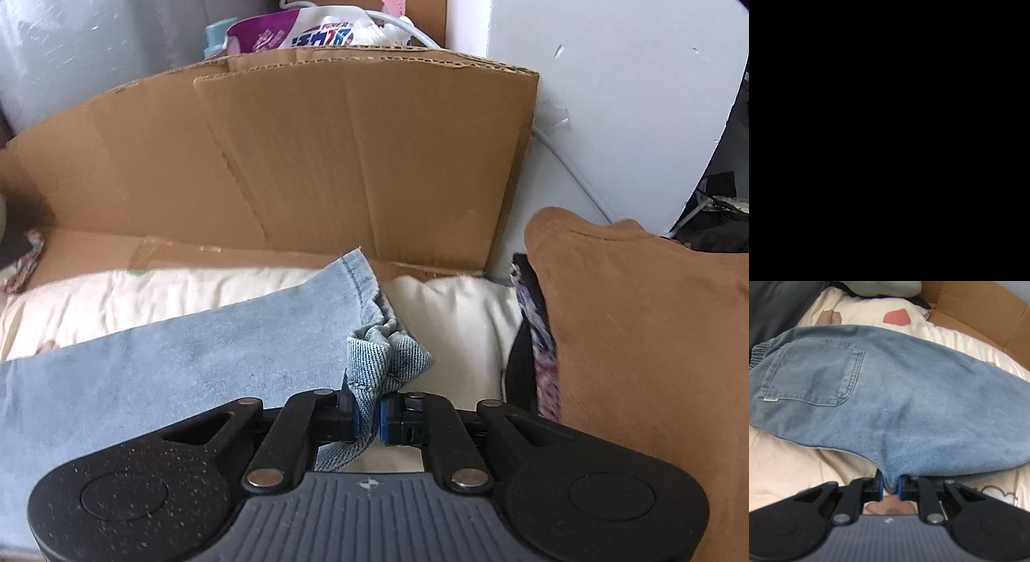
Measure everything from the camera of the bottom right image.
[INFO] camera-to-point column 821, row 457 distance: 234 millimetres
[INFO] deeper of the bed at pixel column 782, row 476 and point column 980, row 328: Point column 980, row 328
[INFO] point column 772, row 327 z distance from camera: 270 millimetres
[INFO] front-most of point column 891, row 366, point column 958, row 326: Point column 891, row 366
[INFO] lens-to-point column 1013, row 354 distance: 447 millimetres
[INFO] point column 775, row 318 depth (from camera): 261 millimetres
